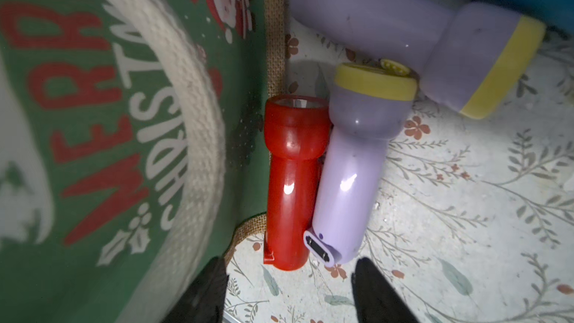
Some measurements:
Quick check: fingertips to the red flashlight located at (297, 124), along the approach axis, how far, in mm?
73 mm
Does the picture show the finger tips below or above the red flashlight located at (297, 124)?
Below
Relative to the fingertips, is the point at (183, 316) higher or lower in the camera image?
Lower
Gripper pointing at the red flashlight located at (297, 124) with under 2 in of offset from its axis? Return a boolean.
True
